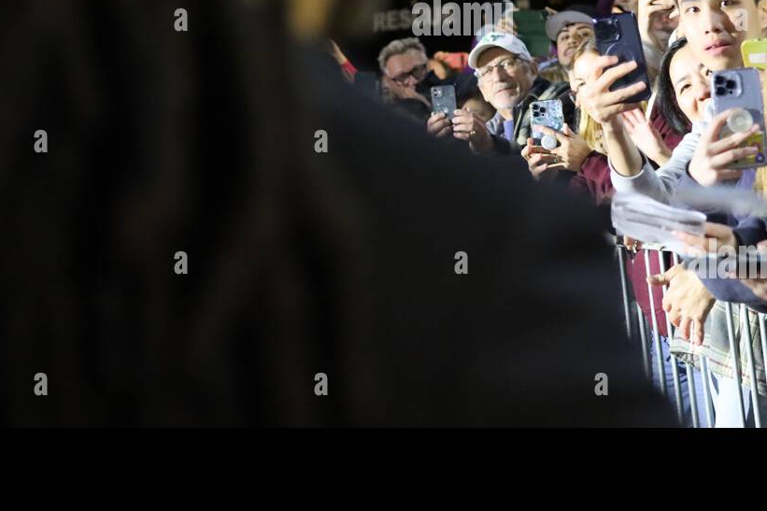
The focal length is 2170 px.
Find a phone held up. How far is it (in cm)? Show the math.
Position in the image: (743, 109)
Endpoints: (731, 70), (758, 166)
Apparent size = √((758 - 731)² + (166 - 70)²) = 100 px
True size ≈ 17.4 cm
Depth = focal length · true size / apparent size = 2170 · 17.4 / 100 = 377.6 cm
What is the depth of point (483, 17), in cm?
436.5
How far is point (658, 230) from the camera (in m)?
3.818
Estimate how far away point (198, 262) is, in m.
1.885
